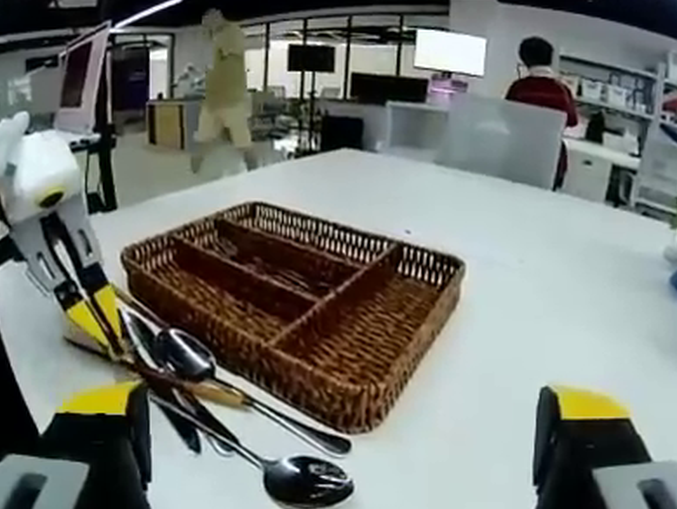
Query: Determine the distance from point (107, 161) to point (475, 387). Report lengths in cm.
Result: roughly 93.0 centimetres
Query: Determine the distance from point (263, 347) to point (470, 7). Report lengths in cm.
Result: roughly 563.9 centimetres
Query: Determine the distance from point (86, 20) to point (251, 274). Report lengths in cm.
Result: roughly 668.4 centimetres
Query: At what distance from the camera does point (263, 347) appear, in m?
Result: roughly 0.278 metres
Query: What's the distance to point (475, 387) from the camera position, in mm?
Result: roughly 307 millimetres
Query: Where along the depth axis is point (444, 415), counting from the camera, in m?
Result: roughly 0.279 metres
